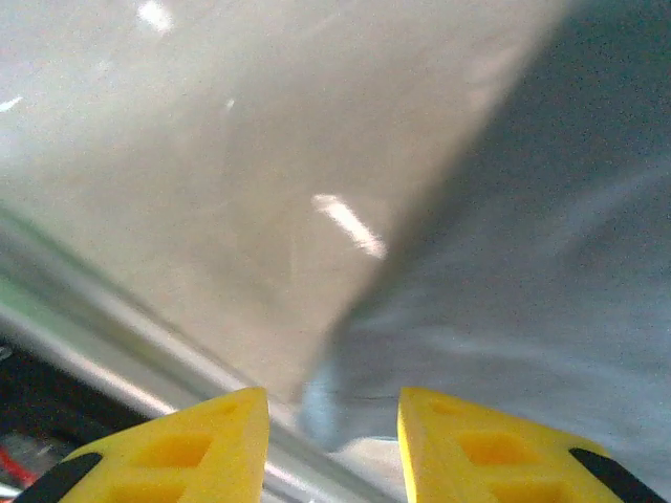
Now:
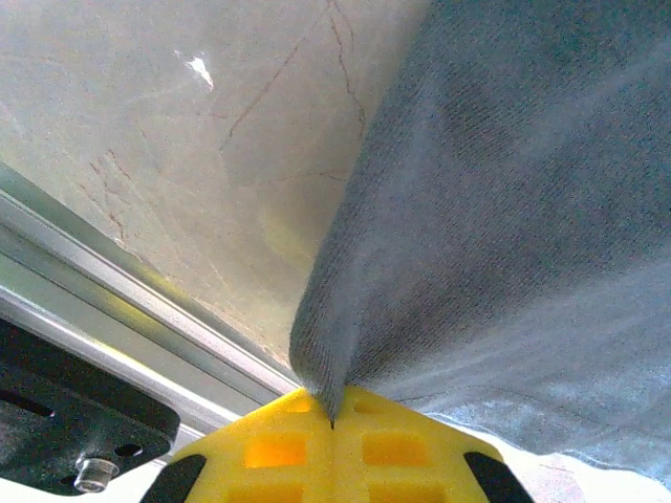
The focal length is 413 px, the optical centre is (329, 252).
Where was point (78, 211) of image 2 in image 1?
[135, 291]
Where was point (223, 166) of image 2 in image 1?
[255, 263]
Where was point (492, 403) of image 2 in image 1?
hidden
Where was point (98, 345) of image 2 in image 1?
[138, 392]
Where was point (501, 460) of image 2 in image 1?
on the gripper
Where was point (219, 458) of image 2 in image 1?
on the gripper
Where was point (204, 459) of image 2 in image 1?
on the gripper
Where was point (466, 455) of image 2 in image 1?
on the gripper
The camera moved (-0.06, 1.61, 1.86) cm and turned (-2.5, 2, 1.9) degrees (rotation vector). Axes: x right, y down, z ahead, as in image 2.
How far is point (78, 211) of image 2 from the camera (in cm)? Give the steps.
Same point in image 1: (135, 291)
Lens distortion: small
Without the rotation = (135, 291) rotated by (2.5, -2, -1.9) degrees = (119, 280)
Shift in y = 280 - 211 = 69 px
Pixels from centre = 280 - 252 = 28 px
Depth = (focal length × move down - pixels from centre × move ahead) / shift = (413 × 1.61 - 28 × 1.86) / 69 = (664.93 - 52.08) / 69 = 612.85 / 69 = 8.9 cm
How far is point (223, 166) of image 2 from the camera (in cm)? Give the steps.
Same point in image 1: (255, 263)
Lens distortion: small
Without the rotation = (255, 263) rotated by (2.5, -2, -1.9) degrees = (240, 248)
Shift in y = 248 - 166 = 82 px
Pixels from centre = 248 - 252 = -4 px
Depth = (focal length × move down - pixels from centre × move ahead) / shift = (413 × 1.61 - (-4) × 1.86) / 82 = (664.93 - (-7.44)) / 82 = 672.37 / 82 = 8.2 cm
